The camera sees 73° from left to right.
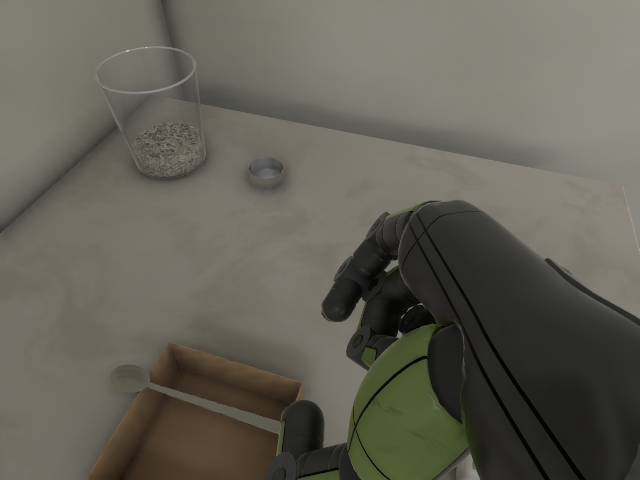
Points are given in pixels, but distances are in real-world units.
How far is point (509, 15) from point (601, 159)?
226mm

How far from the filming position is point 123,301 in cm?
37.1

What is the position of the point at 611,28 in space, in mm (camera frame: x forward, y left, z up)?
(448, -304, 221)

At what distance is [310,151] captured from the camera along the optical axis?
1.706 feet

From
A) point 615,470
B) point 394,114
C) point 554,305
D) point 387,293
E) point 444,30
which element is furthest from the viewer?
point 394,114

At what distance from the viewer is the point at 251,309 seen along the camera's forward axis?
14.50 inches

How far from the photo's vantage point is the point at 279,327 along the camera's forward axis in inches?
14.06

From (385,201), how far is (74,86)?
1.188 feet

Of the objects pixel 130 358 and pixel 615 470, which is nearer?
pixel 615 470

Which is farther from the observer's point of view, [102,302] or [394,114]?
[394,114]

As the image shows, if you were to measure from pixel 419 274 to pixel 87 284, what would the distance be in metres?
0.35

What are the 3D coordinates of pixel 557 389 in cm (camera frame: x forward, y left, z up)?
(7.0, -3.9, -2.4)

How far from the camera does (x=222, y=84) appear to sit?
63.9 cm

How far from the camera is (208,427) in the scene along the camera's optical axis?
30.1cm

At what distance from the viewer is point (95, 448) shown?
29.1cm

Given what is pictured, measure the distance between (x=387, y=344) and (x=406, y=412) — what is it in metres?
0.06

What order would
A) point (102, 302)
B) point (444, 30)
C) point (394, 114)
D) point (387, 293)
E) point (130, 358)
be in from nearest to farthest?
point (387, 293)
point (130, 358)
point (102, 302)
point (444, 30)
point (394, 114)

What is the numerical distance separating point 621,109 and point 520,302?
54.5cm

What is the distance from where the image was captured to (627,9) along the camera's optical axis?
43.3 cm

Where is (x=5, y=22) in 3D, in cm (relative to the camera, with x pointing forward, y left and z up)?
(38.1, 27.9, 19.3)

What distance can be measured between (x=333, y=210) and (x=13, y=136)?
1.048ft

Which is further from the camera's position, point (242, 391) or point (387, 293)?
point (242, 391)

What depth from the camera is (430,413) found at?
3.65 inches
